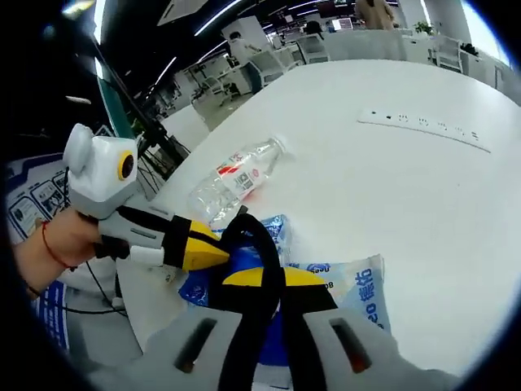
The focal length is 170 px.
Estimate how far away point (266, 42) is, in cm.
337.6
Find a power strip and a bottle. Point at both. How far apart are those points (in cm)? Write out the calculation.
Power strip: pixel (399, 120), depth: about 22.4 cm
Bottle: pixel (214, 201), depth: about 22.8 cm
Gap across the image: about 33.9 cm
Depth gap = 22.8 - 22.4 = 0.4 cm
Straight-line distance = sqrt(gap across the image^2 + depth gap^2) = sqrt(33.9^2 + 0.4^2) = 33.9 cm
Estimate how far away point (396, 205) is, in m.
0.151
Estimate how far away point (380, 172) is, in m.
0.186
